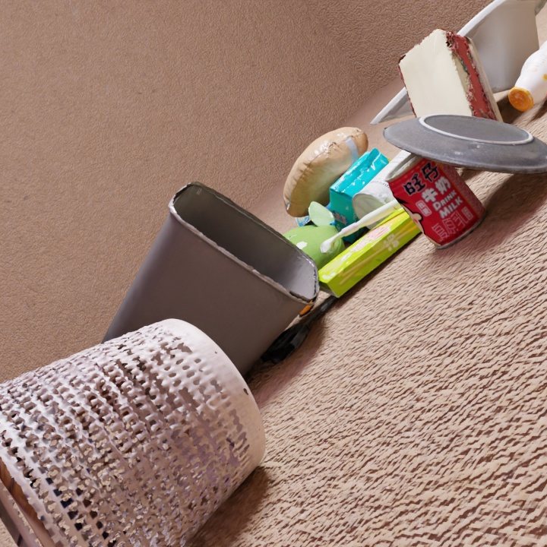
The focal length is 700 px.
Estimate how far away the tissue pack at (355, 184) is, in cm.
103.5
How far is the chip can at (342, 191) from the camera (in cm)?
121.9
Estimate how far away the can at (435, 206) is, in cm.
73.0
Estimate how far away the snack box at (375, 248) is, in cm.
86.7
